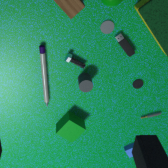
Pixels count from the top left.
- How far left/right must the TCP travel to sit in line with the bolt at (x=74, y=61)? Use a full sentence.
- I need to move sideways to line up with the bolt at (x=74, y=61), and the move is 2.6 centimeters to the right.
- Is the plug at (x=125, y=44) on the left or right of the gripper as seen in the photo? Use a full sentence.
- In this image, the plug at (x=125, y=44) sits on the gripper's right.
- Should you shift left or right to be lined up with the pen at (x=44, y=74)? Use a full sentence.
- The side of the gripper that the pen at (x=44, y=74) is on is the left.
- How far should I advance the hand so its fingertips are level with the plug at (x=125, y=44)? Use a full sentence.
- For the fingertips to be even with the plug at (x=125, y=44), the arm must advance 32.2 centimeters.
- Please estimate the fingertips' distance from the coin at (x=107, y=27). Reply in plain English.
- Straight-line range from the fingertips to the coin at (x=107, y=27): 34.5 centimeters.
